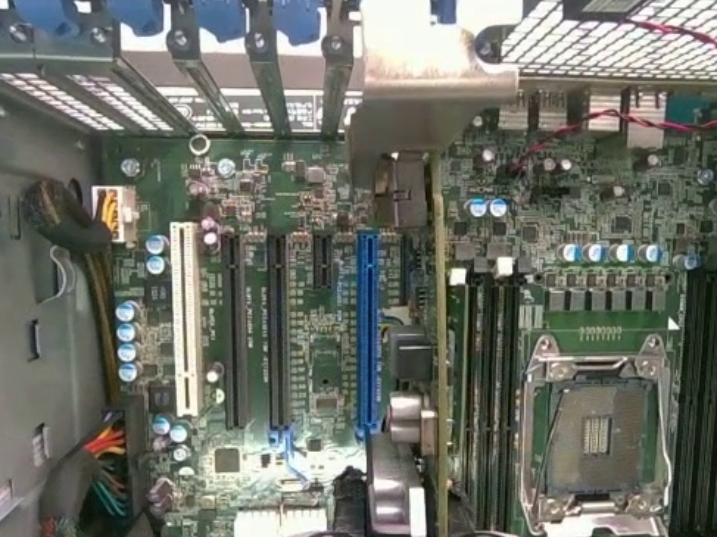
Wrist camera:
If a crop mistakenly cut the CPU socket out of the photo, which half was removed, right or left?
Right.
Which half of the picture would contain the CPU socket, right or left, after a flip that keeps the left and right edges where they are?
Right.
